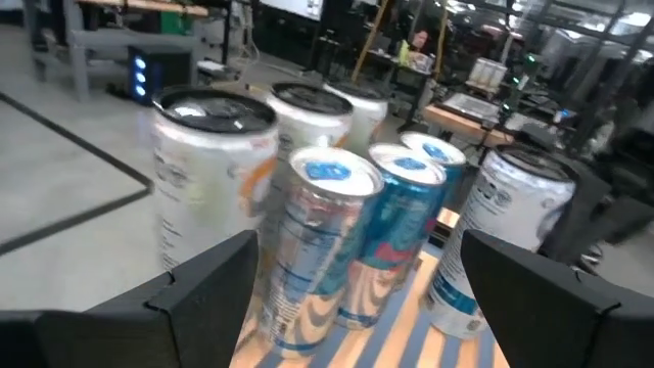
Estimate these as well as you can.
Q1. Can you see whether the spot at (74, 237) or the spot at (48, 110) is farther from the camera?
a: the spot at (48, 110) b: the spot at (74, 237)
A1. a: the spot at (48, 110)

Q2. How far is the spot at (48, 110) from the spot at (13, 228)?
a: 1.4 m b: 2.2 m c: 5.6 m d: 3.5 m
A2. a: 1.4 m

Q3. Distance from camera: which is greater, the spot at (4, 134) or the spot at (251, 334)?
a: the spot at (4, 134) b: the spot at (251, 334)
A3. a: the spot at (4, 134)

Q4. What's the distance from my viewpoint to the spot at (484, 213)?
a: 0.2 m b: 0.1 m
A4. a: 0.2 m

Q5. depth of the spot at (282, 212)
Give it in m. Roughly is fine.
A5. 0.2 m

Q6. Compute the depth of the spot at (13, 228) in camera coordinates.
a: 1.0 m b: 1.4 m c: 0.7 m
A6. b: 1.4 m

